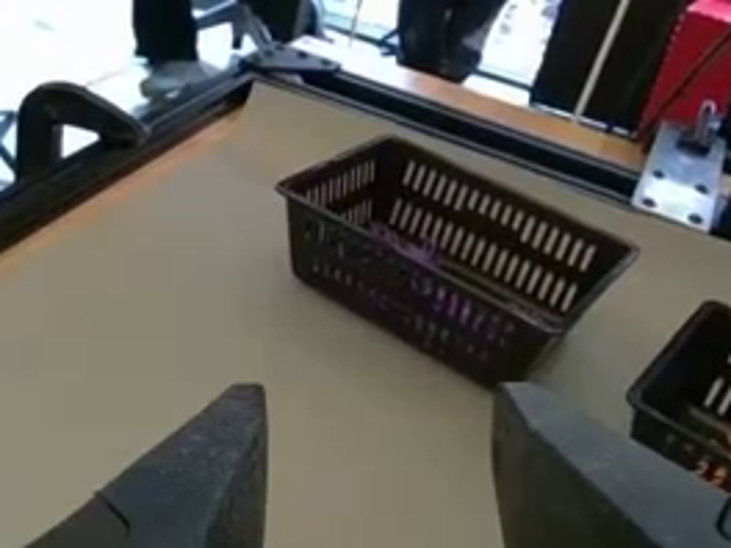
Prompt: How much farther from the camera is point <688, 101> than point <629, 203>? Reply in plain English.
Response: The additional distance from the camera to point <688, 101>, beyond point <629, 203>, is 230 mm.

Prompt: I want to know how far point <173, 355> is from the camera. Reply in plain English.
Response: The estimated depth of point <173, 355> from the camera is 403 mm.

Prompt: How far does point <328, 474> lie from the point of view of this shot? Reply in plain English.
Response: The camera's distance to point <328, 474> comes out to 365 mm.

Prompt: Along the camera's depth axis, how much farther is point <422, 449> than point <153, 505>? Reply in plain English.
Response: The extra depth of point <422, 449> over point <153, 505> is 318 mm.

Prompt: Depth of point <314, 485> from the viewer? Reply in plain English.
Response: The distance between the lens and point <314, 485> is 357 mm.

